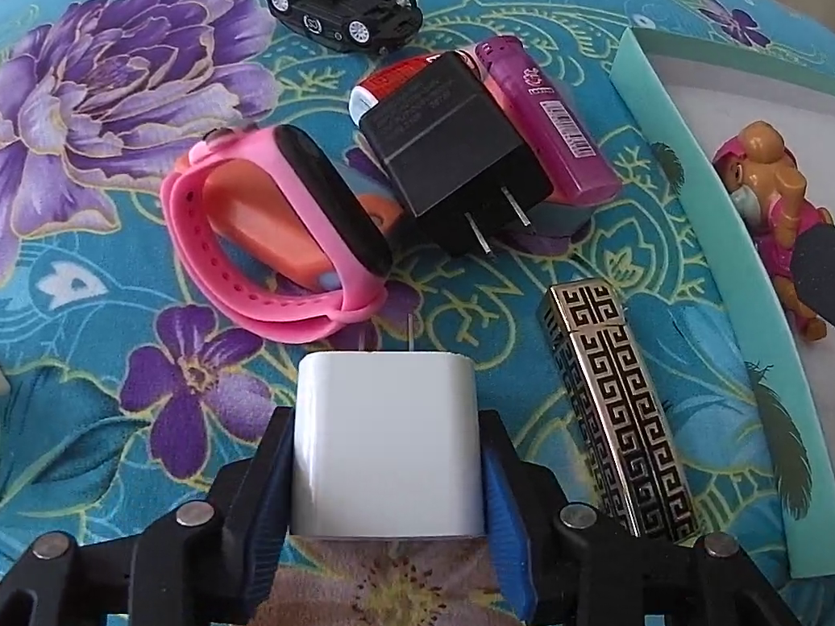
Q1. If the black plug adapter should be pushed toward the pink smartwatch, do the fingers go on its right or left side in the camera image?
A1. right

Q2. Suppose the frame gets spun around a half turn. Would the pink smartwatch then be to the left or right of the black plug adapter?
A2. right

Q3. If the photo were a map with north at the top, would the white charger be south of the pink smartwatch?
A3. yes

